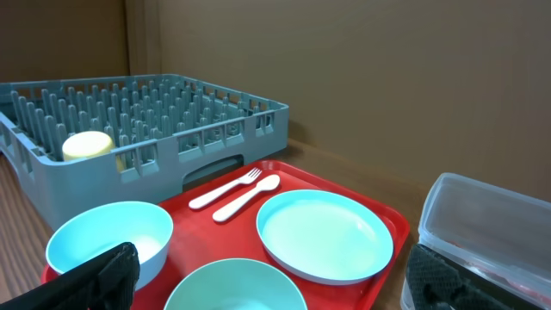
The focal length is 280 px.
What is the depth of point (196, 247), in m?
0.352
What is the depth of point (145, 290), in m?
0.289
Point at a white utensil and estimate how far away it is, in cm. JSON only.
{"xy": [269, 183], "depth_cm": 49.6}
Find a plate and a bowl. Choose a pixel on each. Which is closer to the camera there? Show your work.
Plate: at (325, 238), depth ≈ 38.7 cm
Bowl: at (134, 222), depth ≈ 34.4 cm
Depths: 34.4 < 38.7
Closer: bowl
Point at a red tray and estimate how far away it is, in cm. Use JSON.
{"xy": [207, 241], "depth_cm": 36.4}
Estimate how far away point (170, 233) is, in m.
0.296
